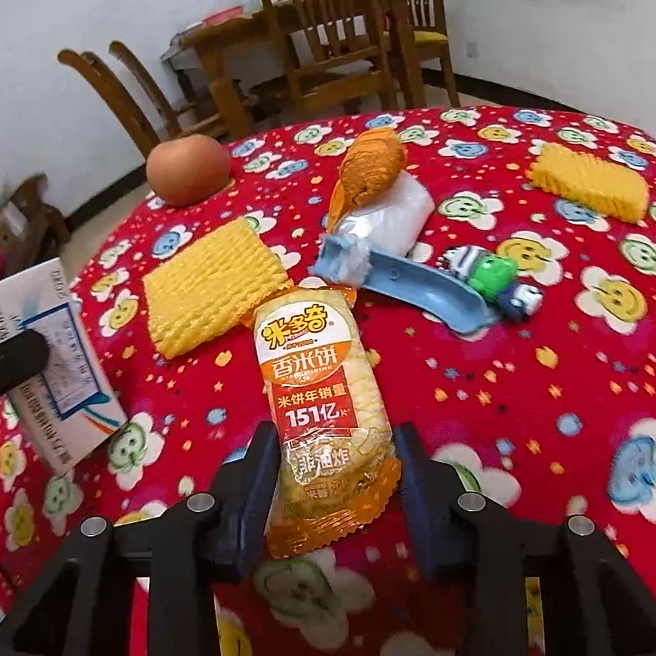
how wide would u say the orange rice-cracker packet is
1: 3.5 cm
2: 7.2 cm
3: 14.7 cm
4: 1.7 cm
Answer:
1: 3.5 cm
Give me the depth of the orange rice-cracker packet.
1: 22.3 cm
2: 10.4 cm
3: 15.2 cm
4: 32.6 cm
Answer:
2: 10.4 cm
